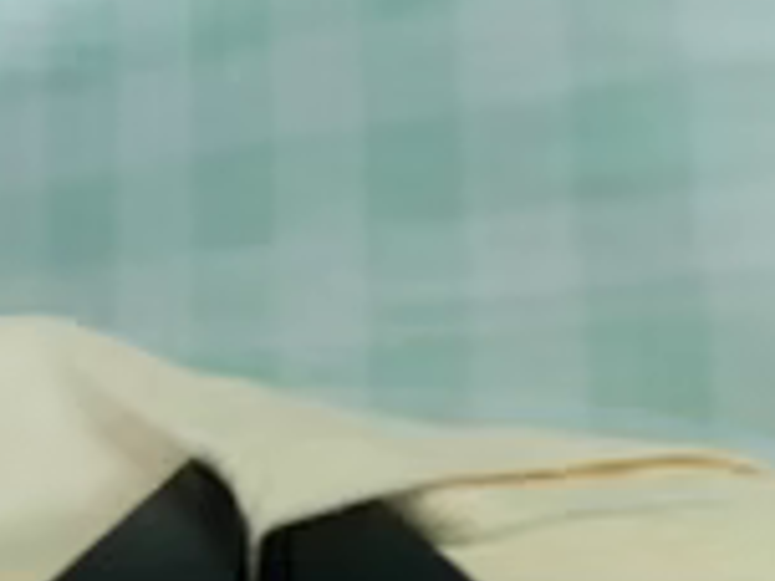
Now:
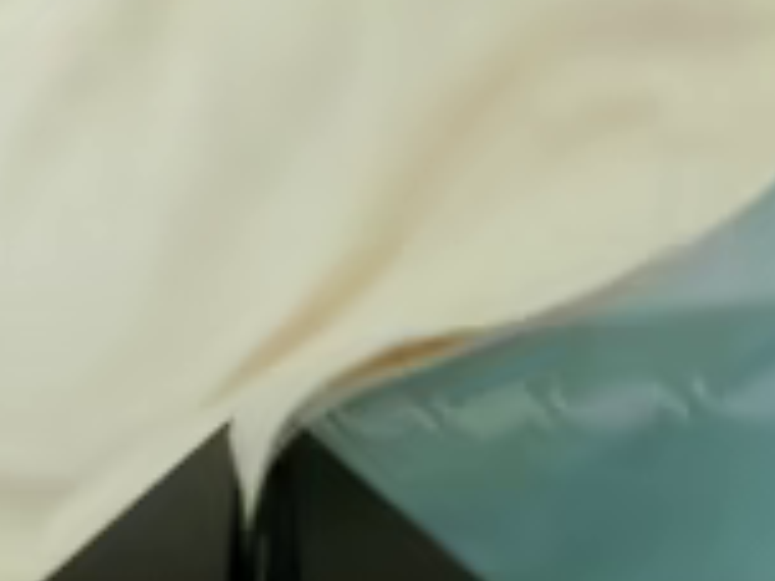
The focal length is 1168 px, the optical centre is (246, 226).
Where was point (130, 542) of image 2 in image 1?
on the gripper
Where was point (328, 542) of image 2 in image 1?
on the gripper
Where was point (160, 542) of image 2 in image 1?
on the gripper
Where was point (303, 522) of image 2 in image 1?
on the gripper
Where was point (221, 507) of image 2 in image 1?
on the gripper
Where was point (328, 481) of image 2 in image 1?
on the gripper
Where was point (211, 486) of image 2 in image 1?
on the gripper
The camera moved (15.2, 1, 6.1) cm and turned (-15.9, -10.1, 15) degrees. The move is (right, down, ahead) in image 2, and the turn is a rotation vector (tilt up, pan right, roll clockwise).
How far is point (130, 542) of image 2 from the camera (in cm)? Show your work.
Same point in image 1: it moves with the camera, so can't triangulate
Depth ≈ 14.3 cm
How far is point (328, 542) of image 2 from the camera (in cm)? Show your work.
Same point in image 1: it moves with the camera, so can't triangulate
Depth ≈ 14.5 cm
